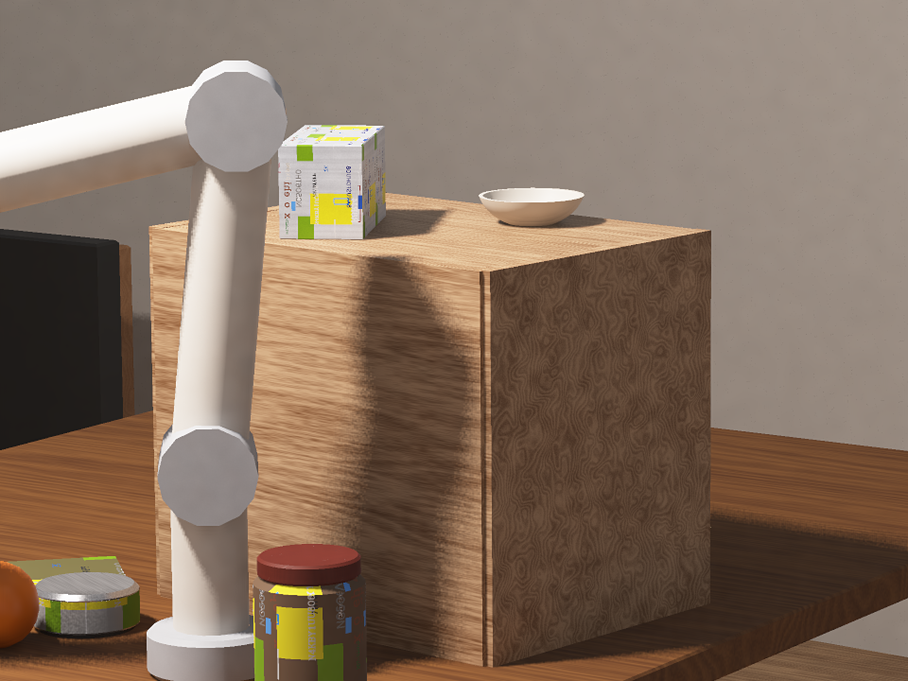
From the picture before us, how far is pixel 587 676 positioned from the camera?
9.888 ft

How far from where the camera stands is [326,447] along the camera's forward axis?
3125 mm

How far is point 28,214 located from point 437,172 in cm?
89.0

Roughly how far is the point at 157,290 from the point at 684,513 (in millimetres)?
457

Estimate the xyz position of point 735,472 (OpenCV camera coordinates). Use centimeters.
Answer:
(26.1, 12.2, 373.6)

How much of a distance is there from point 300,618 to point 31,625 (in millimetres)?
321

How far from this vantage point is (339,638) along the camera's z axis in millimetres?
2876

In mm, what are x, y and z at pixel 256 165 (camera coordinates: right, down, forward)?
(-144, -128, 2933)

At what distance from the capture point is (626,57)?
19.462 ft

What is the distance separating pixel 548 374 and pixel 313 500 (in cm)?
22.5

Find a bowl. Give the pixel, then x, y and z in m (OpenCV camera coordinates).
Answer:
(531, 205), at (0.061, -0.107, 3.191)

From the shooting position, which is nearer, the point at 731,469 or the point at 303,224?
the point at 303,224

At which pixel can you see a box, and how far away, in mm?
(332, 183), 3145 mm

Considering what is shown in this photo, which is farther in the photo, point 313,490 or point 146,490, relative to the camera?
point 146,490

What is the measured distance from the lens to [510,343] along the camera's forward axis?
3017 millimetres

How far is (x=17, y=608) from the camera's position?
308.4 centimetres

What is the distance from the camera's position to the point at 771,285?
5829 mm

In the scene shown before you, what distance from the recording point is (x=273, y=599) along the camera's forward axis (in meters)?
2.872
